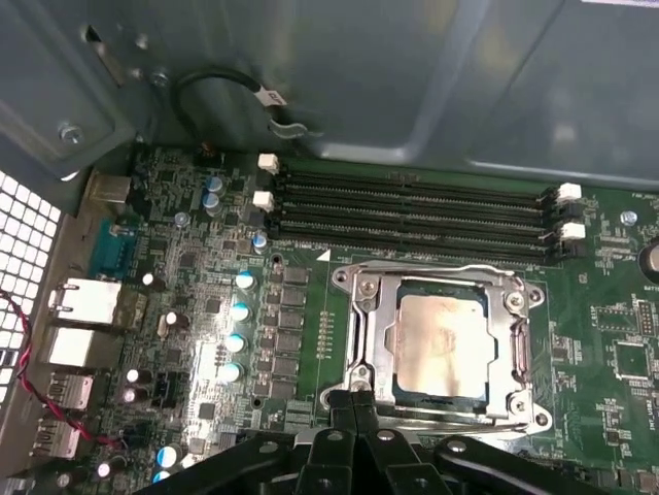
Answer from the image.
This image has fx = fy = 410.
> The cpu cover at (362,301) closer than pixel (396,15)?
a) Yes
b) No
b)
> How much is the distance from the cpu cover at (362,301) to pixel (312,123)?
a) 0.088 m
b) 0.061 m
a)
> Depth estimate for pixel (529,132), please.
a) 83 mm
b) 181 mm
b)
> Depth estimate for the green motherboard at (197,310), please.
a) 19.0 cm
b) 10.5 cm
a)
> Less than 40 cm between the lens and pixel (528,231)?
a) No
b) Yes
b)
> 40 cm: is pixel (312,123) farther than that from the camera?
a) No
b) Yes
a)
